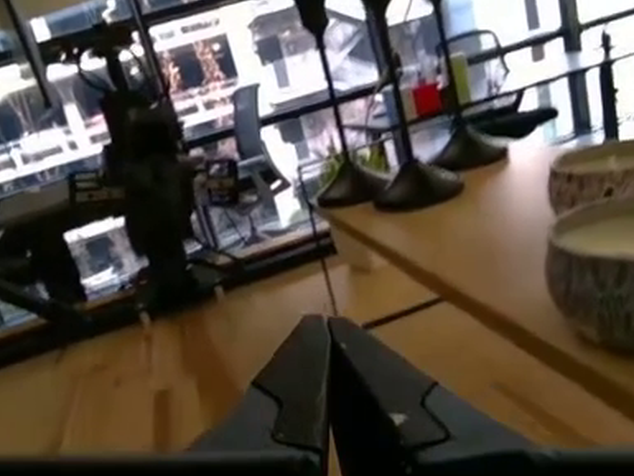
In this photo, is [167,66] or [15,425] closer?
[15,425]

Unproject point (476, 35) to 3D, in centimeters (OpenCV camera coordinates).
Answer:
(114.1, -145.9, 391.5)

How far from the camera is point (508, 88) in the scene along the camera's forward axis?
2.845m

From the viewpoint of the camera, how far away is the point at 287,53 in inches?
157.94

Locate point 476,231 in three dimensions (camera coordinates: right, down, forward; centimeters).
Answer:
(9.2, -0.4, 31.4)

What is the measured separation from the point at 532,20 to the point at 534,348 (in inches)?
186.17

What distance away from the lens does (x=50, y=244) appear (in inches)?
42.51

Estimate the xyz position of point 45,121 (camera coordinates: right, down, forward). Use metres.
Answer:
(-1.867, -0.802, 3.526)

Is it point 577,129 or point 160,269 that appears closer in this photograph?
point 160,269

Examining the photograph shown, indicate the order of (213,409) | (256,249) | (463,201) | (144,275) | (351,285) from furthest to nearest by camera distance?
(256,249), (144,275), (351,285), (213,409), (463,201)

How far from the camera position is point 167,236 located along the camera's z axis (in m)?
0.728

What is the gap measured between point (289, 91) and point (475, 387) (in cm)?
386.1

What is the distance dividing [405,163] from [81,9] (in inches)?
156.21

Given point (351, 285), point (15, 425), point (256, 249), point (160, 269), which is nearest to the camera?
point (15, 425)

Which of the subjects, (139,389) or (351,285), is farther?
(351,285)

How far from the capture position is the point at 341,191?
45.2 cm

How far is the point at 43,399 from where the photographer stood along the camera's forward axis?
577mm

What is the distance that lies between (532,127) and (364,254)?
9.777 feet

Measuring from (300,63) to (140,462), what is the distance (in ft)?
13.904

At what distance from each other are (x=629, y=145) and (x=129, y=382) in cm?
50.7

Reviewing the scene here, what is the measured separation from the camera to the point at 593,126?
3923mm

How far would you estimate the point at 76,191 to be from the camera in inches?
21.54

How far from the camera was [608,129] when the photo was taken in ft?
11.301
